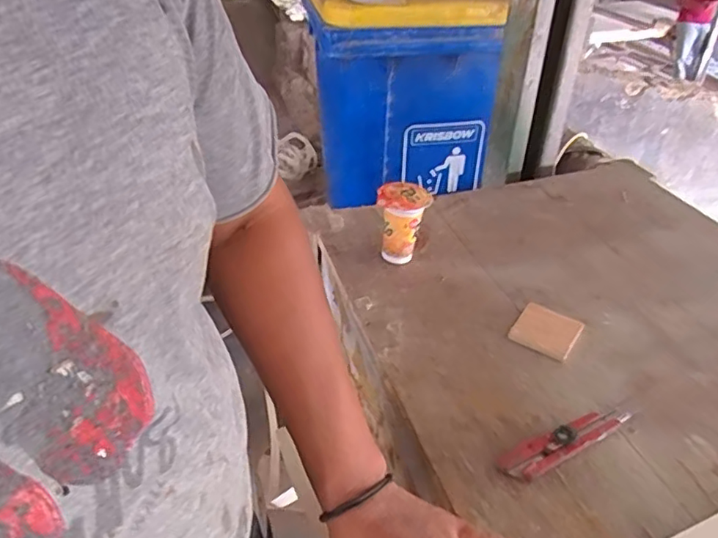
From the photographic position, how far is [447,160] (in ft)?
4.56

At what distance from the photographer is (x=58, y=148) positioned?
196 millimetres

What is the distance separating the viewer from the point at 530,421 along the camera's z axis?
1.869 ft

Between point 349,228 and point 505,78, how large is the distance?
37.6 cm

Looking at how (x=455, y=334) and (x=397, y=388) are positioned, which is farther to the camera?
(x=455, y=334)

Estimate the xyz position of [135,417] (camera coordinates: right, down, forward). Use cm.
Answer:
(-9.5, 6.3, 24.7)

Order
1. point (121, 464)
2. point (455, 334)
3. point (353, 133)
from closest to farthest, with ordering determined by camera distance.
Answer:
point (121, 464), point (455, 334), point (353, 133)

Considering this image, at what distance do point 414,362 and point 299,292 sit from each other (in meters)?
0.26

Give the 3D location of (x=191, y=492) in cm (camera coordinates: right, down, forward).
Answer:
(-8.3, 11.1, 29.0)

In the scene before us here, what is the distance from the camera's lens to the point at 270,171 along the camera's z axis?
0.39m

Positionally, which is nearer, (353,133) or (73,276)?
(73,276)

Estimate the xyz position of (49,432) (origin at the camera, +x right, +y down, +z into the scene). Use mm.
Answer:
(-114, 61, 217)

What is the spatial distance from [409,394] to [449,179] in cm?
91.7

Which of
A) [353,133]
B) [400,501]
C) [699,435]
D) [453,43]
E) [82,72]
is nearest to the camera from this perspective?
[82,72]

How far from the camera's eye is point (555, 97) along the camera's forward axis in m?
0.99

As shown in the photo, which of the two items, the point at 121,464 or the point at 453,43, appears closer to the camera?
the point at 121,464

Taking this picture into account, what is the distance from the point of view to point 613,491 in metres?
0.51

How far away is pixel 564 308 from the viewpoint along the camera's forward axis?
702 mm

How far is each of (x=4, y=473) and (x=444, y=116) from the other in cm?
123.7

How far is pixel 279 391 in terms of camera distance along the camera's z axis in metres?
0.42

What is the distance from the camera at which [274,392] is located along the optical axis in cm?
42.1

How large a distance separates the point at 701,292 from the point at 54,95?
0.79m

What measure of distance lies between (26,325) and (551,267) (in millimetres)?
696
